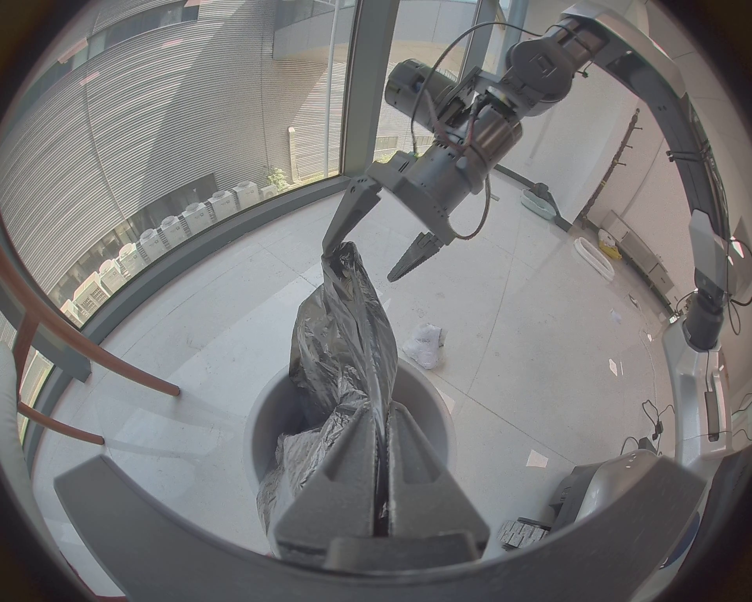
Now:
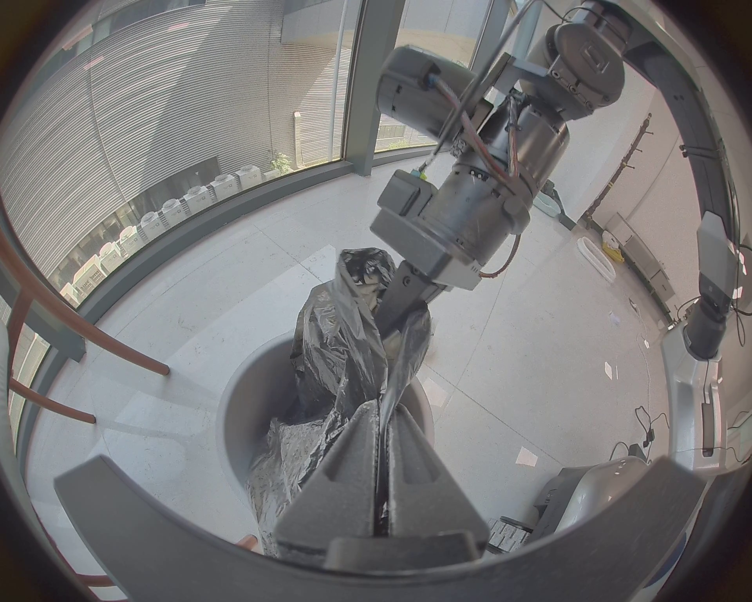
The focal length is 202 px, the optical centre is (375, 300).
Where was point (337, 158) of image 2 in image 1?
[335, 172]
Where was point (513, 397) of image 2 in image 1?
[522, 401]
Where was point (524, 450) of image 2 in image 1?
[534, 452]
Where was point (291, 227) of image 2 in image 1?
[294, 244]
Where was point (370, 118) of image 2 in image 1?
[367, 131]
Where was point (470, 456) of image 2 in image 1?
[484, 461]
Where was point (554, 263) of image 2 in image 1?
[553, 265]
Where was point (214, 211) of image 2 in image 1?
[216, 231]
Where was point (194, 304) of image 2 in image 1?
[202, 324]
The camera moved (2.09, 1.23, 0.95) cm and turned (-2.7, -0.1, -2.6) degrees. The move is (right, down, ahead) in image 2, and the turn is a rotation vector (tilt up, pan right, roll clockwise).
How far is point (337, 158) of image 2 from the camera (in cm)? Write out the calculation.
Match in image 1: (335, 172)
Lens distortion: too large to triangulate
Depth ≈ 89.3 cm
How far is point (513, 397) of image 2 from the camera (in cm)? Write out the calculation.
Match in image 1: (522, 401)
Lens distortion: too large to triangulate
Depth ≈ 46.8 cm
